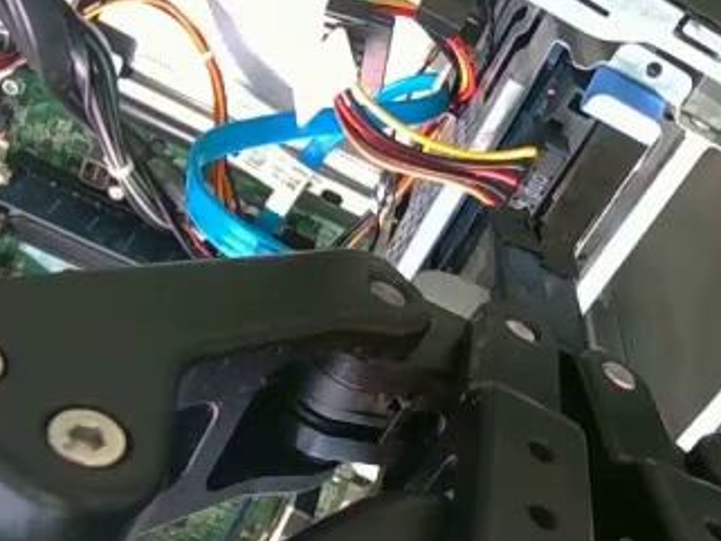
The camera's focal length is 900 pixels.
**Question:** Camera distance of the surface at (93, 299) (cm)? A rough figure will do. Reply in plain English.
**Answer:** Maybe 9 centimetres.

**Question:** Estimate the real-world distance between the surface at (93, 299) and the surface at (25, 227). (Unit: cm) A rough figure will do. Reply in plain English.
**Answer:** Straight line: 29 centimetres.

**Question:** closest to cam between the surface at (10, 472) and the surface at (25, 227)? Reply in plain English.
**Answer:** It looks like the surface at (10, 472) is nearer.

